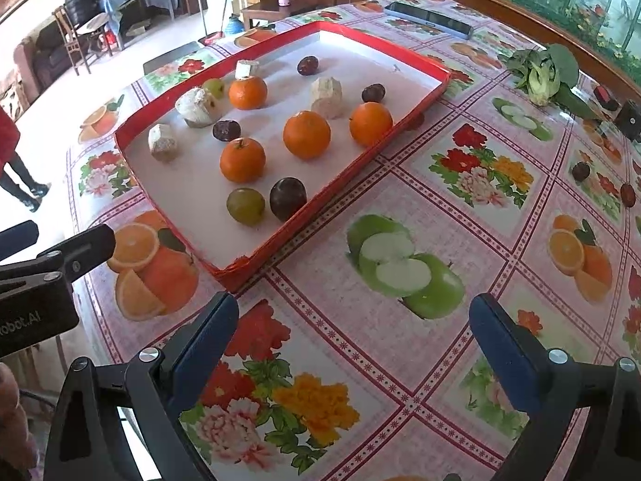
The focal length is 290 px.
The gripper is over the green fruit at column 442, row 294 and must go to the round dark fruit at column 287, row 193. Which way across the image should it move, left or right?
left

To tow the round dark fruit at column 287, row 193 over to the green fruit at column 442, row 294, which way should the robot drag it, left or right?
right

